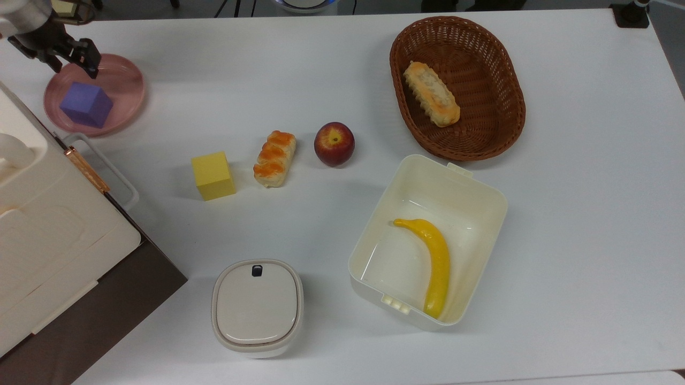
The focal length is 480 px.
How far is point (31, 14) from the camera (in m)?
0.71
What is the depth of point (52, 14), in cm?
75.9
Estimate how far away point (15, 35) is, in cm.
74.7
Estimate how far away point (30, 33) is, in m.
0.74
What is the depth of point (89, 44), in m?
0.82
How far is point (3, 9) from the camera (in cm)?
68.0
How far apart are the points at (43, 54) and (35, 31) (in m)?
0.10
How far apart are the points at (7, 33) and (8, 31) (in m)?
0.005
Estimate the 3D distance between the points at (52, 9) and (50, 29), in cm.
3.2
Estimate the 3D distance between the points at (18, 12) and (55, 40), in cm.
8.9
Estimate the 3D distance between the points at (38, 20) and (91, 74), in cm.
17.2
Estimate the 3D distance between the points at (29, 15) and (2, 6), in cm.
3.7
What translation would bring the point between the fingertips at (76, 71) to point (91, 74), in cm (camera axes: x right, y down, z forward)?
3.7, 1.0, -1.7
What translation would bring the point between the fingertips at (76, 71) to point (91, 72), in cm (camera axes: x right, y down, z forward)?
3.9, 0.7, -1.9
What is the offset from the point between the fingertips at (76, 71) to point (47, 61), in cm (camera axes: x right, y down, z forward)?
-3.3, -0.8, -3.7
